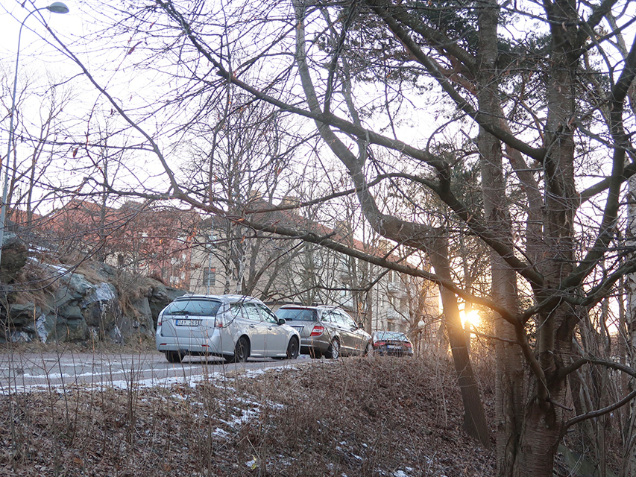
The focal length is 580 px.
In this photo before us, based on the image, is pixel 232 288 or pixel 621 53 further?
pixel 232 288

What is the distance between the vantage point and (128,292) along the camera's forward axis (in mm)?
19337

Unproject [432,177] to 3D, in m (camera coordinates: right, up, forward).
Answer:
(1.63, 0.87, 8.23)

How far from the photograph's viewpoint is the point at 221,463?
555 cm

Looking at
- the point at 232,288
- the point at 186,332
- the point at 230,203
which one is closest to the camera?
the point at 230,203

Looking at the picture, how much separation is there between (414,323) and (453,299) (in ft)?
3.55

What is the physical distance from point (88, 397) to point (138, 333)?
13668 millimetres

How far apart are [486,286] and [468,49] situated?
3449mm

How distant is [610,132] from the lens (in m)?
4.87

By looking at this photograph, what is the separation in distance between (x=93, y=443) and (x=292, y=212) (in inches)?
124

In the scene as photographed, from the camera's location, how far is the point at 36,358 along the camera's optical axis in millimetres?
7016

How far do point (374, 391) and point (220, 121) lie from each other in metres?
7.47

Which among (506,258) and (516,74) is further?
(516,74)

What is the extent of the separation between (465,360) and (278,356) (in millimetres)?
5687

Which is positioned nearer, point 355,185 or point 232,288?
point 355,185

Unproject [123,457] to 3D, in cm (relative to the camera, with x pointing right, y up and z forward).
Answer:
(-165, -186, 487)

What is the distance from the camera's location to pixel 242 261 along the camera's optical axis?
57.5 feet

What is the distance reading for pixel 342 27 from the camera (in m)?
5.08

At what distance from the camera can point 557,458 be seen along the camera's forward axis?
1077 cm

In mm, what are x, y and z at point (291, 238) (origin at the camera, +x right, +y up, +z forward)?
(-213, -3, 4704)

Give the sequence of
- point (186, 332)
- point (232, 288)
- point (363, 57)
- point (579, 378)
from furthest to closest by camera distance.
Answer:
point (232, 288) > point (186, 332) > point (579, 378) > point (363, 57)

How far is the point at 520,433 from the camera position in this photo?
7127 millimetres

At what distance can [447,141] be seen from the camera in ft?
23.4
